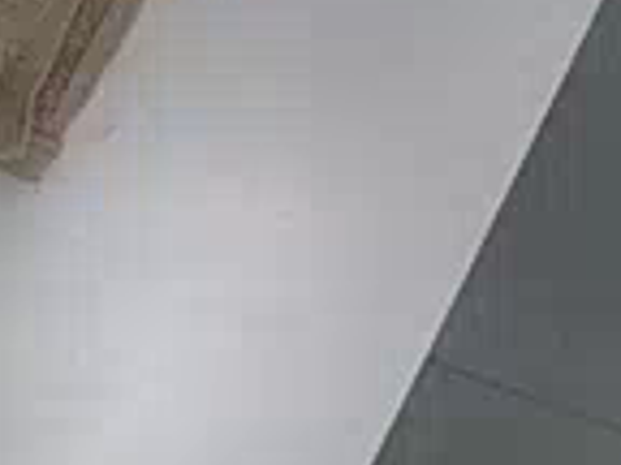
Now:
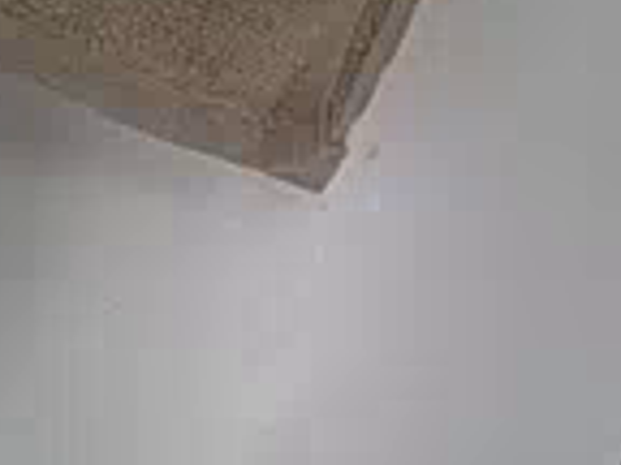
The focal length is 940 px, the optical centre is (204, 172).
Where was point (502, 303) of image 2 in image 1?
[250, 289]
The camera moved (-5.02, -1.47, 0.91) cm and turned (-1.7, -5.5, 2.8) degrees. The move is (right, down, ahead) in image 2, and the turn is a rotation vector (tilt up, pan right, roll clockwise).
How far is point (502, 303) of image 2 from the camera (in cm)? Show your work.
Same point in image 1: (250, 289)
Lens distortion: small
Without the rotation = (250, 289) rotated by (1.7, 5.5, -2.8) degrees = (346, 257)
Disparity in x = 346 - 502 = -156 px
Pixels from centre = 346 - 204 = 142 px
Depth = (focal length * move right - pixels from centre * move ahead) / disparity = (940 * (-5.02) - 142 * 0.91) / (-156) = (-4718.8 - 129.22) / (-156) = -4848.02 / (-156) = 31.1 cm
